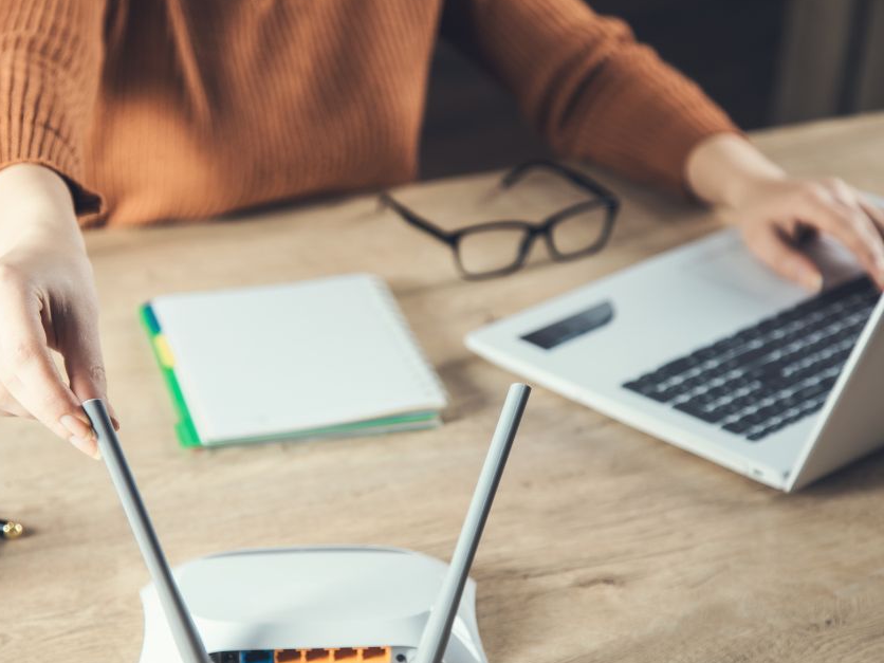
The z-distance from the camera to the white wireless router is 34.6 inches.
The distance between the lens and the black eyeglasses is 51.9 inches.
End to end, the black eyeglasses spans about 6.3 inches.
